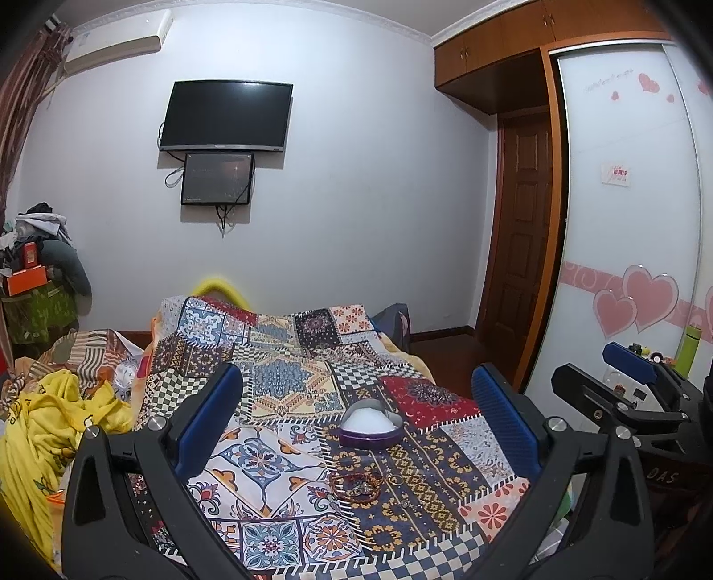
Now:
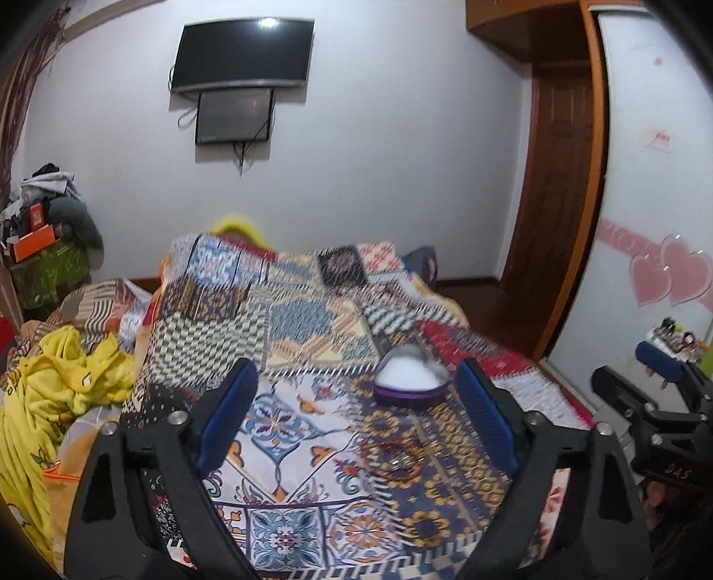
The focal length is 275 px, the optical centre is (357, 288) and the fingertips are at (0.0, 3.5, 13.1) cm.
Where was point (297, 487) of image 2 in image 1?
[279, 506]
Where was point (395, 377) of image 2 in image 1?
[358, 425]
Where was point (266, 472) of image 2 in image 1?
[255, 494]
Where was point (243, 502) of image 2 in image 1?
[237, 517]
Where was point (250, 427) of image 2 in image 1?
[241, 462]
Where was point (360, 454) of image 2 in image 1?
[329, 484]
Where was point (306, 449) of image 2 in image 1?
[286, 478]
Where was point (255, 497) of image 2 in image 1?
[246, 513]
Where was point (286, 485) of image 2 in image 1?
[271, 504]
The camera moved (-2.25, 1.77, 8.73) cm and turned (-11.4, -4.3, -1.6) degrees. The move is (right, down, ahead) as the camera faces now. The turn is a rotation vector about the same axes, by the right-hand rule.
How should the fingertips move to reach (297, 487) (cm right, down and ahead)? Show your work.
Match in image 1: (279, 506)
Lens distortion: too large to triangulate
Depth ≈ 19.1 cm
Right of the camera ≈ -5.3 cm
Down from the camera ≈ 17.6 cm
Offset = (right, down, depth) - fingertips = (-5.3, 17.6, 19.1) - (0.0, 3.5, 13.1) = (-5.3, 14.1, 6.0) cm
Between the fingers? no
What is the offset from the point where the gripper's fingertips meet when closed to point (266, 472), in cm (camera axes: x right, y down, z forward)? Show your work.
Match in image 1: (255, 494)
Lens distortion: too large to triangulate
Depth ≈ 19.8 cm
Right of the camera ≈ -8.3 cm
Down from the camera ≈ 16.7 cm
Offset = (right, down, depth) - fingertips = (-8.3, 16.7, 19.8) - (0.0, 3.5, 13.1) = (-8.3, 13.2, 6.7) cm
Between the fingers? no
